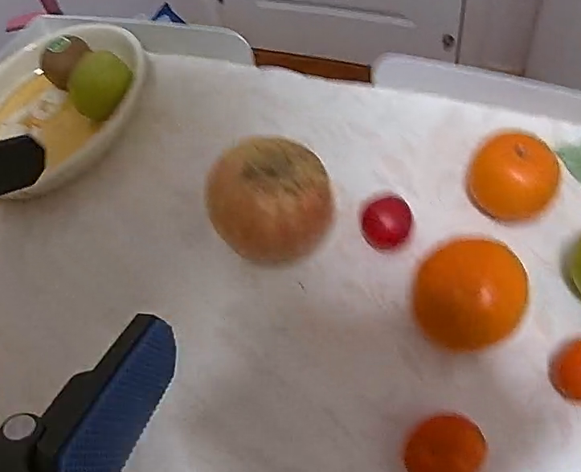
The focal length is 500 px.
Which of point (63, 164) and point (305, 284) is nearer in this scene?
point (305, 284)

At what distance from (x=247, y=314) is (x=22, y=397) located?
164mm

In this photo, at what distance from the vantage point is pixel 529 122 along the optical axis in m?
0.317

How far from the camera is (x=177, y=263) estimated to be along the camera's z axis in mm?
311

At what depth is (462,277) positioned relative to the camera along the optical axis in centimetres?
22.5

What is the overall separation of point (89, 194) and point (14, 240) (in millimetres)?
74

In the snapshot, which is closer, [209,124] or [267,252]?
[267,252]

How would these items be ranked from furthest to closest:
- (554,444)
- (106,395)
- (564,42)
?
1. (564,42)
2. (554,444)
3. (106,395)

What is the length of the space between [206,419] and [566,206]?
257 mm

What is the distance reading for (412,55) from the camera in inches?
53.19

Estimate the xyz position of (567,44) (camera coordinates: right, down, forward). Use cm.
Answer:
(35.7, -24.7, 53.4)

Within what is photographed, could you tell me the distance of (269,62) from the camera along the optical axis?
1533mm

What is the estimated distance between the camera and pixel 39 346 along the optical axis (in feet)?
0.963

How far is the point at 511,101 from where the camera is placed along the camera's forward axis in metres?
0.314

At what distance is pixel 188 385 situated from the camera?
0.268 metres

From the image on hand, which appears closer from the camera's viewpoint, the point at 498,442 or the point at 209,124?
the point at 498,442

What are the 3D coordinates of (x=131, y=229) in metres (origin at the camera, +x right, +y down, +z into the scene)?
(-0.111, -0.002, 0.330)

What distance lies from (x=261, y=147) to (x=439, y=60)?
1232mm

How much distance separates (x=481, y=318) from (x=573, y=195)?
136mm

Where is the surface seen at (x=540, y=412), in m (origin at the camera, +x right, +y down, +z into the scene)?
(0.127, 0.098, 0.226)

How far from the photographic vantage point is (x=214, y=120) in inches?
14.61

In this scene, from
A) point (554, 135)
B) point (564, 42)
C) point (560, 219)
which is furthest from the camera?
point (564, 42)

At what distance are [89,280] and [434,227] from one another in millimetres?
229
